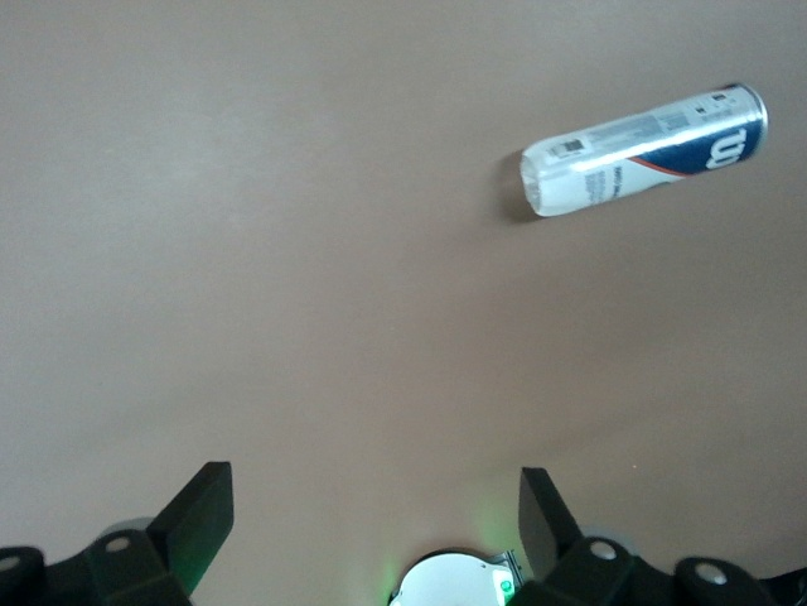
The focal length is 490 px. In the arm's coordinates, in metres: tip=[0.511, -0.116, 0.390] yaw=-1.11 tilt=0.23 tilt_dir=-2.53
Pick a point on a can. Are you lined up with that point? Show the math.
Can: pixel (603, 163)
Spot straight below the gripper: (384, 254)
Error right in the image ~ 0.205 m
Error up in the image ~ 0.095 m
Image right, in the arm's axes = (cos(yaw), sin(yaw)) = (cos(-1.11), sin(-1.11)) = (0.445, -0.896)
Image up, in the arm's axes = (-sin(yaw), cos(yaw)) = (0.896, 0.445)
Move = error right * image right + error up * image up = 0.205 * (0.445, -0.896) + 0.095 * (0.896, 0.445) = (0.176, -0.141) m
New position = tip + move = (0.511, -0.116) + (0.176, -0.141) = (0.687, -0.257) m
Distance to move = sqrt(0.176**2 + (-0.141)**2) = 0.226 m
Lined up (within 0.02 m)? 0.226 >= 0.02, so no
